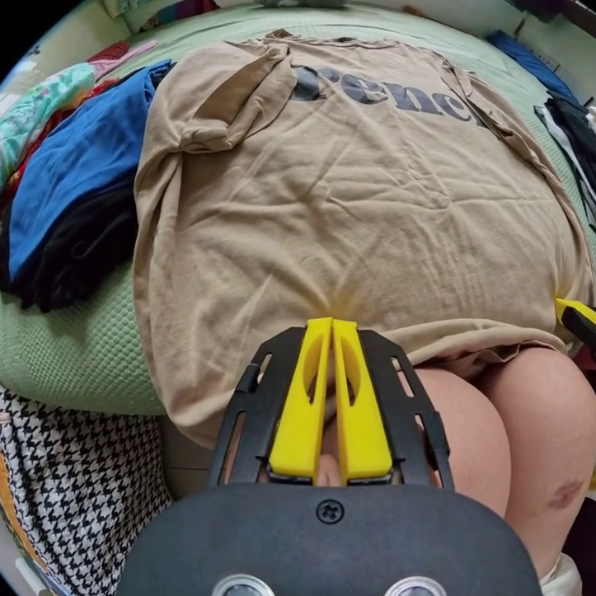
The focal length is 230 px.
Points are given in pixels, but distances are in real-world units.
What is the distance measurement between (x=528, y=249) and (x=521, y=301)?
0.052 meters

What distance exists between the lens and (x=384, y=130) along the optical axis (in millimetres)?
171

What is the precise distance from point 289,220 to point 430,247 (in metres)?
0.102

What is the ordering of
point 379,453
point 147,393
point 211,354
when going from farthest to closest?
point 147,393, point 211,354, point 379,453

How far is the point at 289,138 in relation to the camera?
0.552 feet

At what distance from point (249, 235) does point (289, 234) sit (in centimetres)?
2.7

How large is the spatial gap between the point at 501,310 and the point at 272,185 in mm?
201

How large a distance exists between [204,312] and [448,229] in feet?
0.604

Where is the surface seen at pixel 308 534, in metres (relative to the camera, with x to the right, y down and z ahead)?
(0.000, 0.053, 0.035)

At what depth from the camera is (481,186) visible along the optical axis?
0.155 meters

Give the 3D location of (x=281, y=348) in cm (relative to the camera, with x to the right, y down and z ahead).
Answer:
(-0.8, 2.2, 10.1)

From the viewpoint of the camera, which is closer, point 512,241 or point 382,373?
point 382,373

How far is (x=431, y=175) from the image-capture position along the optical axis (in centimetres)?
16.0

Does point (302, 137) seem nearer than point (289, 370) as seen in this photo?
No

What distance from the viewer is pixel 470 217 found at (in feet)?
0.491

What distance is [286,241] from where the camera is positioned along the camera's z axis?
0.156 m

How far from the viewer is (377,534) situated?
3.2 cm

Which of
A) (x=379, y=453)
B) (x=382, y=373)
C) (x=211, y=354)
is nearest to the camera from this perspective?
(x=379, y=453)

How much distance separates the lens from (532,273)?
13.6 centimetres

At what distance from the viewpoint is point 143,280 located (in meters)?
0.149

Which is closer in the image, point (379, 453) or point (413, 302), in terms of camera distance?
point (379, 453)

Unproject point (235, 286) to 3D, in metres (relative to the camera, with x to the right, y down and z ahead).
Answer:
(-0.041, -0.008, 0.149)

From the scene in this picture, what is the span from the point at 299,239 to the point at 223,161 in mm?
96
